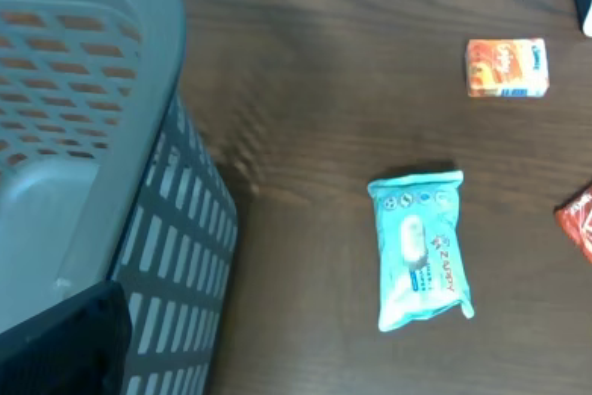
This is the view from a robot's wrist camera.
Input: Is a small leftward camera yaw a good way to centre the wipes pack?
Output: no
Input: If the wipes pack had to be moved to sit on the centre marker, should it go right or left?
Output: left
